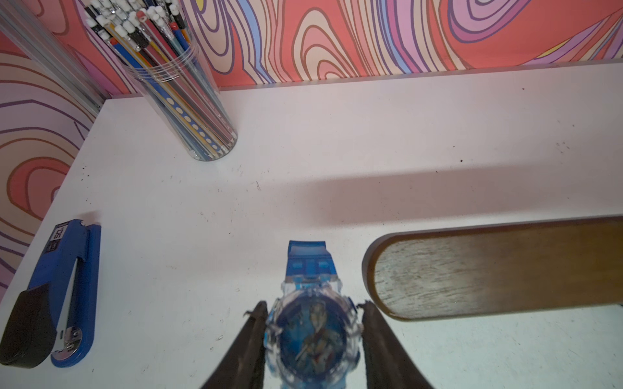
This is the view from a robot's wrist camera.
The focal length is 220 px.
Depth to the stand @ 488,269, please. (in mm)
123
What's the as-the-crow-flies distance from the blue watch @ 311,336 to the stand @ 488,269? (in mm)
109
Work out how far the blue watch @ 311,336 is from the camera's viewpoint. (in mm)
80
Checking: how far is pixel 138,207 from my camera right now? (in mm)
316
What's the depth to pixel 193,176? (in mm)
339
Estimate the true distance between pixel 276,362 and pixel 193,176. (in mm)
323
